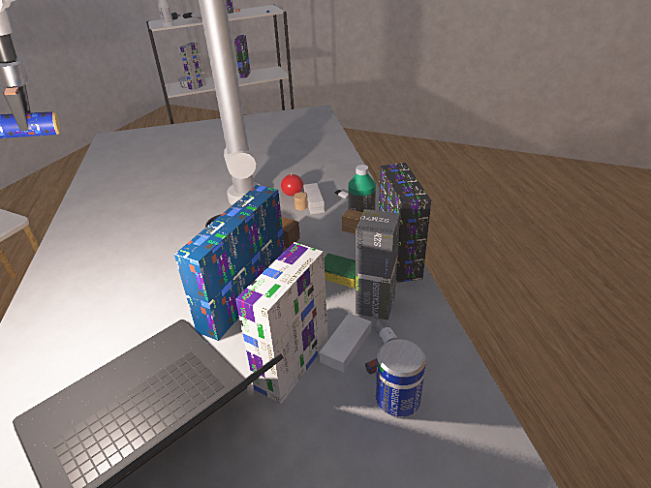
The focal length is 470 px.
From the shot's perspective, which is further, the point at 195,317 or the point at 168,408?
the point at 195,317

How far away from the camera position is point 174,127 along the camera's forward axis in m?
1.82

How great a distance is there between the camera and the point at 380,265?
87.1 cm

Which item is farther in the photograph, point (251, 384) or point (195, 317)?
point (195, 317)

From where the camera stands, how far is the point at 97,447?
0.73 m

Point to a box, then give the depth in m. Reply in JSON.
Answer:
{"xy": [376, 262], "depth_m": 0.870}

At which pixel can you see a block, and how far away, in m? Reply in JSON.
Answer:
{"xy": [345, 342], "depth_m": 0.869}

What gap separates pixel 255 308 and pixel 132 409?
1.017ft

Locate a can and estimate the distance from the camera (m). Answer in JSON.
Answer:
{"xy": [34, 123], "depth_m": 1.050}

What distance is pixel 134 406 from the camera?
0.79 meters

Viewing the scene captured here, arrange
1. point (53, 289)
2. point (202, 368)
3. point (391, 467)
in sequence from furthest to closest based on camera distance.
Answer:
1. point (53, 289)
2. point (202, 368)
3. point (391, 467)

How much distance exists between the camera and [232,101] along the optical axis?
115.5cm

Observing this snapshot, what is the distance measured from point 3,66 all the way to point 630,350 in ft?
7.46

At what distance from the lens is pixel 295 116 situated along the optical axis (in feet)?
6.07

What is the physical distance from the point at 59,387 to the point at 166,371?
0.649 feet

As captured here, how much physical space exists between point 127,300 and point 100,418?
308mm

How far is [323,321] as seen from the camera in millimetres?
858

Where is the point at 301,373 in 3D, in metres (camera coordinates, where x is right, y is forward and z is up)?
(-0.042, 0.836, -0.230)

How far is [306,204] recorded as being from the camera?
4.240 ft

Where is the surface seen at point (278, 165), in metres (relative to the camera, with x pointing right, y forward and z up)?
(-0.152, 1.518, 0.255)
